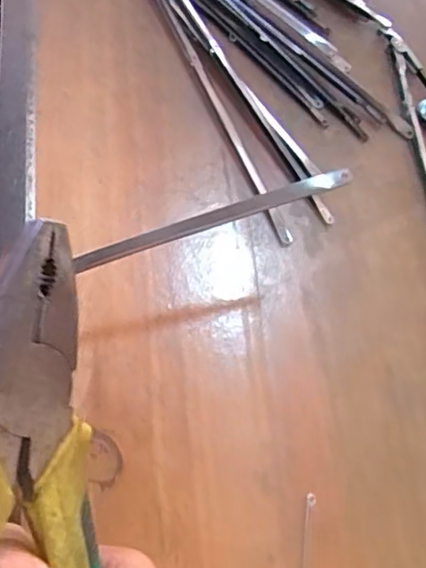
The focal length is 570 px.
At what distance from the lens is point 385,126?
25.7cm

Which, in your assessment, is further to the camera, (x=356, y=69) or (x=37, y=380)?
(x=356, y=69)

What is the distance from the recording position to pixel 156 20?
257 millimetres

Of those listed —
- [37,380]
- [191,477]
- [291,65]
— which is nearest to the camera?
[37,380]

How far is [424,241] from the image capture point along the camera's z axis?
24.8cm

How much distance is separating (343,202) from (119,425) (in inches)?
4.97

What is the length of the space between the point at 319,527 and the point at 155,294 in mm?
96

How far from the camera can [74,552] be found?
0.448 ft

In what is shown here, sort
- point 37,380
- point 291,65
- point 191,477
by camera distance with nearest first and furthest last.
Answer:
point 37,380 < point 191,477 < point 291,65

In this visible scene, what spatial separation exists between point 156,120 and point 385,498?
16.6 cm

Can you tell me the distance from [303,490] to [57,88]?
0.619 ft

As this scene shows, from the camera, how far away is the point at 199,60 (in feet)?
0.816

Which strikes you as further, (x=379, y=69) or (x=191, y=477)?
(x=379, y=69)

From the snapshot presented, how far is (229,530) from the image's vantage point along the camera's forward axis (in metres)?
0.212

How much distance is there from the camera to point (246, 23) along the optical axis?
0.257 meters

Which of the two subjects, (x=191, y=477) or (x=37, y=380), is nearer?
(x=37, y=380)

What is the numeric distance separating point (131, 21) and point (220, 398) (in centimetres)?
17.6

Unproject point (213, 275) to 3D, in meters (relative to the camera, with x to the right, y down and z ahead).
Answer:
(-0.001, -0.005, 0.232)

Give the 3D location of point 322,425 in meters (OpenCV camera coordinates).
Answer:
(0.037, 0.047, 0.221)

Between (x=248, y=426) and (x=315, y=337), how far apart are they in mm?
42

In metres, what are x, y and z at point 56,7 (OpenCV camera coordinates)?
(-0.077, -0.136, 0.256)

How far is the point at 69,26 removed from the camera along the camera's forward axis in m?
0.255

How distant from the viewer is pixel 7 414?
0.418ft
